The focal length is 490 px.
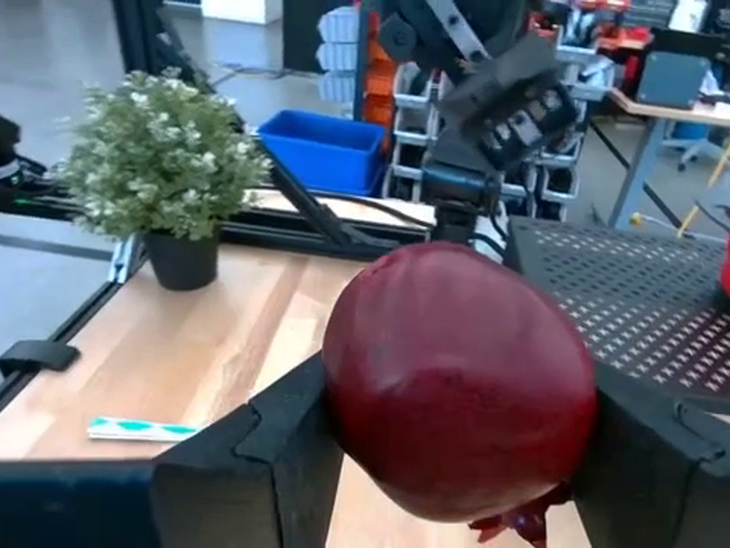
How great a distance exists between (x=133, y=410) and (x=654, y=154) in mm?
2489

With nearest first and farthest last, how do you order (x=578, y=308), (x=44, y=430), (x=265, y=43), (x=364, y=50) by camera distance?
(x=578, y=308) < (x=44, y=430) < (x=364, y=50) < (x=265, y=43)

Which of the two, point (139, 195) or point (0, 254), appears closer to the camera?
point (139, 195)

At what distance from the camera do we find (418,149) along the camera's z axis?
2.25 metres

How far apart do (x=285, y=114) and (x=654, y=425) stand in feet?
8.32

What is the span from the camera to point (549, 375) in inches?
2.70

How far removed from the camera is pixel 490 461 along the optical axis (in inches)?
2.70

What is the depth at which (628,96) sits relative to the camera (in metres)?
1.95

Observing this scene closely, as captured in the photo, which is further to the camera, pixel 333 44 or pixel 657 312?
pixel 333 44

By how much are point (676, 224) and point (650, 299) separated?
2.84 metres

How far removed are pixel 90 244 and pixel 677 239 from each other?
228.2 centimetres

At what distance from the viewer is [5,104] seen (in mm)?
3237

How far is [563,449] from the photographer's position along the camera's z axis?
0.07m

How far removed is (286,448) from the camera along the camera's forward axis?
0.06 m

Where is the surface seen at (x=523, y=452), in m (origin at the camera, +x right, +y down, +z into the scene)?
(0.023, 0.025, 0.068)

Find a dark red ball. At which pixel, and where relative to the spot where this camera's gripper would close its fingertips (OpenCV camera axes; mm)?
(457, 382), offset (-4, -4, -41)

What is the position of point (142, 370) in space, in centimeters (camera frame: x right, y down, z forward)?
(-19.9, 8.7, 45.0)

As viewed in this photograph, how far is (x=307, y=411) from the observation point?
7.2 centimetres
